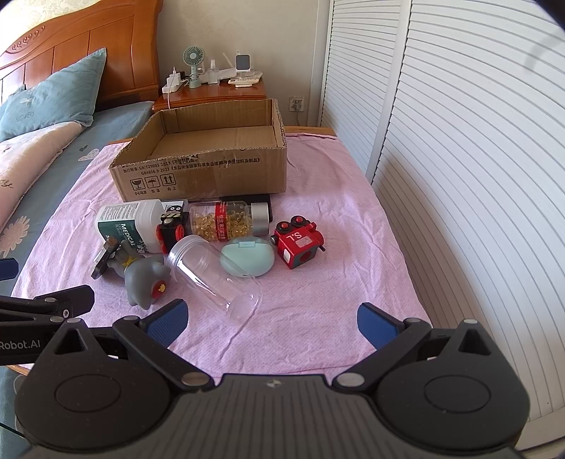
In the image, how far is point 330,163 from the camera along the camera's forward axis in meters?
0.449

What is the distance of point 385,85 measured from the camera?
0.637 m

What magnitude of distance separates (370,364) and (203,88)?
125.6 cm

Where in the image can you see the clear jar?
(215,272)

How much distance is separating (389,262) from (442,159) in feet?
1.001

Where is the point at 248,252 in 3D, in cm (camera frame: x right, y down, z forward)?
(-2.6, 1.2, 28.1)

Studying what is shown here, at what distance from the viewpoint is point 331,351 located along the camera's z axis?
22.5cm

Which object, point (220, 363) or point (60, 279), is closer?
point (220, 363)

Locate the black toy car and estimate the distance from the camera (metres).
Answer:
[171, 226], 0.270 metres

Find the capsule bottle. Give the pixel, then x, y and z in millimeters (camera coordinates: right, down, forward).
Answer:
[230, 221], at (-48, -23, 293)

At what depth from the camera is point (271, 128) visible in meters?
0.512

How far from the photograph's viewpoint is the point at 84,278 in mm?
274

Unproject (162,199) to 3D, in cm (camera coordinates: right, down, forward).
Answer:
(-16.2, -6.1, 35.8)

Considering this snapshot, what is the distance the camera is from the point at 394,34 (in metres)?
0.495

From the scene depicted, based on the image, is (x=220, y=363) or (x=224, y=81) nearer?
(x=220, y=363)

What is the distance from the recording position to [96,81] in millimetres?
824

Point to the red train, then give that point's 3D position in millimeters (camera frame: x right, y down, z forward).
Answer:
(298,244), at (28, 3, 282)

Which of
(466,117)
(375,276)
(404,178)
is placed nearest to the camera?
(375,276)

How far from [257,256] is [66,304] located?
0.639ft

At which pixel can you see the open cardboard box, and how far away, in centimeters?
(205, 173), 33.5 centimeters

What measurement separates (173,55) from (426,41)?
3.917 feet

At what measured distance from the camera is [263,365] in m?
0.216

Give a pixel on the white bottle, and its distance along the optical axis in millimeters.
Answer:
(127,224), 259 millimeters
